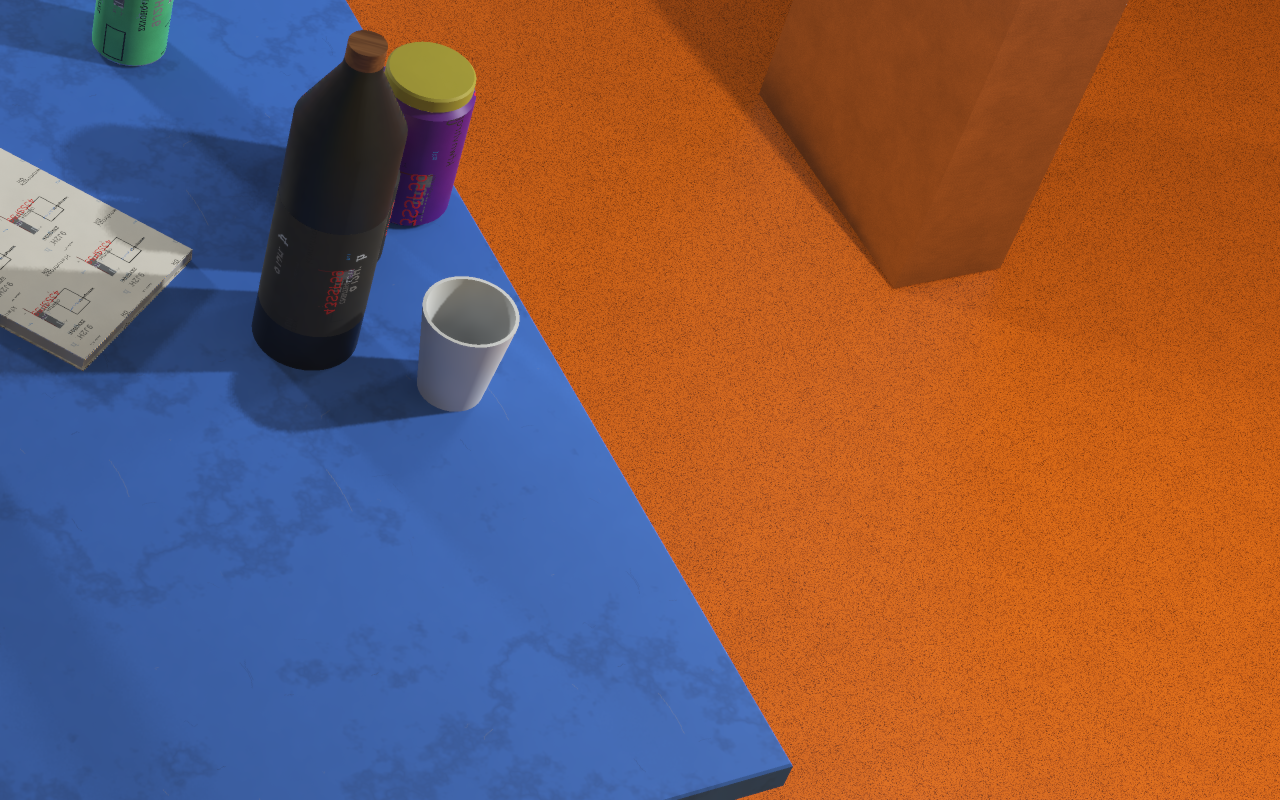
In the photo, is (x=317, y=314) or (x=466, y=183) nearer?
(x=317, y=314)

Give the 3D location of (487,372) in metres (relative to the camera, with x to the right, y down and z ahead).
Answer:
(-0.123, -0.022, 2.102)

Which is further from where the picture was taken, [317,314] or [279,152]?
[279,152]

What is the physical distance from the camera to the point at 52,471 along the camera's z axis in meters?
1.99

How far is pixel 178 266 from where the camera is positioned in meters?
2.16

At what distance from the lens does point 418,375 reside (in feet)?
6.99

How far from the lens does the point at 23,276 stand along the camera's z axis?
6.887 feet

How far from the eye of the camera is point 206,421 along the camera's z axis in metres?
2.06

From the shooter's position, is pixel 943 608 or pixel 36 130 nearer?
pixel 36 130

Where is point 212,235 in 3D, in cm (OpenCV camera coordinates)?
(-36.1, -13.9, 220.3)

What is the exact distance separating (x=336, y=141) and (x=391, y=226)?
0.31 metres

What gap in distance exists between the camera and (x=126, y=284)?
6.959ft

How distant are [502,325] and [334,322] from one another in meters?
0.14

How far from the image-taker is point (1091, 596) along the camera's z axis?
10.436ft

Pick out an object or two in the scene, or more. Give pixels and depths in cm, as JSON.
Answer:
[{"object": "bottle", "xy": [331, 211], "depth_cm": 199.8}, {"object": "cup", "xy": [463, 340], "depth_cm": 215.1}]

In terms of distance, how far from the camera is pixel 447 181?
7.365 ft

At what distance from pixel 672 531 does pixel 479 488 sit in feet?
3.34

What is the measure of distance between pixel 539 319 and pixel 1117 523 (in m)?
0.77
